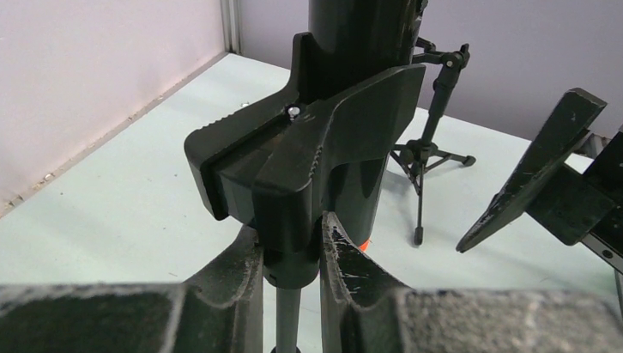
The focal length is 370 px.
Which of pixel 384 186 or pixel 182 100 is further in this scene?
pixel 182 100

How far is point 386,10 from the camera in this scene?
0.106 metres

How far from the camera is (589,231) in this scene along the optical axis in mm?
260

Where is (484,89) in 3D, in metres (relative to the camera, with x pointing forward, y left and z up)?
(0.679, -0.316, 0.159)

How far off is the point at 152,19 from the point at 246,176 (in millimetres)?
619

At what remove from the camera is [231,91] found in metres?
0.678

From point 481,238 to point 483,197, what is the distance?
0.977 feet

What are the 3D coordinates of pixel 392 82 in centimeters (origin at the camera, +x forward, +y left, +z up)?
(11.7, -2.6, 3.0)

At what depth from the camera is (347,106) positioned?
11.1 cm

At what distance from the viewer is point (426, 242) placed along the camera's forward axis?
465mm

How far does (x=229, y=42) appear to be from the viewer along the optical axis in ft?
2.670

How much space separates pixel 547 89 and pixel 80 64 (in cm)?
74.1

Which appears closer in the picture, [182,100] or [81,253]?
[81,253]

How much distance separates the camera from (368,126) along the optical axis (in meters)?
0.123

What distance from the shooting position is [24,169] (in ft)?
1.567

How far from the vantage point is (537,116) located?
0.673 meters

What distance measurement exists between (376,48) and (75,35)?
20.67 inches

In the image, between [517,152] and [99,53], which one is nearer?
[99,53]

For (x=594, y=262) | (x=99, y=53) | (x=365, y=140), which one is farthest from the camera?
(x=99, y=53)

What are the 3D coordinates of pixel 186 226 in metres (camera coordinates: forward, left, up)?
(0.457, 0.156, -0.062)

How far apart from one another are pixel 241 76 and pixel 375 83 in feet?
2.115

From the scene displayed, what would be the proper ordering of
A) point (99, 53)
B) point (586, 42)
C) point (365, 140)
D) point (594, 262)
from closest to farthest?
1. point (365, 140)
2. point (594, 262)
3. point (99, 53)
4. point (586, 42)
